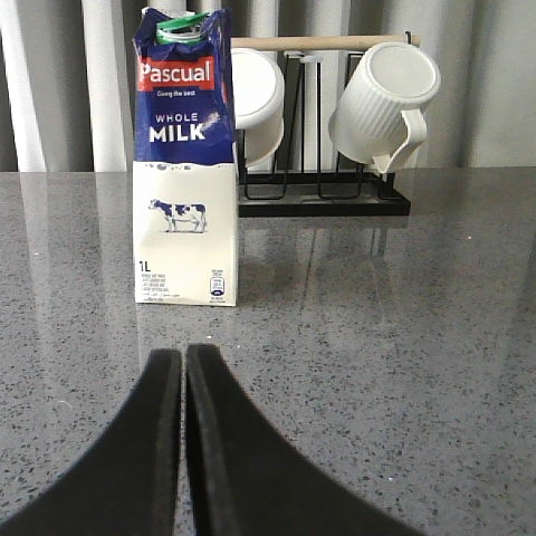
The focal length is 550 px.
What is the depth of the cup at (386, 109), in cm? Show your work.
True size ≈ 11.9 cm
Edges: (360, 162), (417, 48)
Size in pixels = √((417 - 360)² + (162 - 48)²) = 127 px
Distance from the camera = focal length · true size / size in pixels = 550 · 11.9 / 127 = 51.5 cm
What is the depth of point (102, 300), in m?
0.416
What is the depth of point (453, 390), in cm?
31.5
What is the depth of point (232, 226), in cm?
38.0
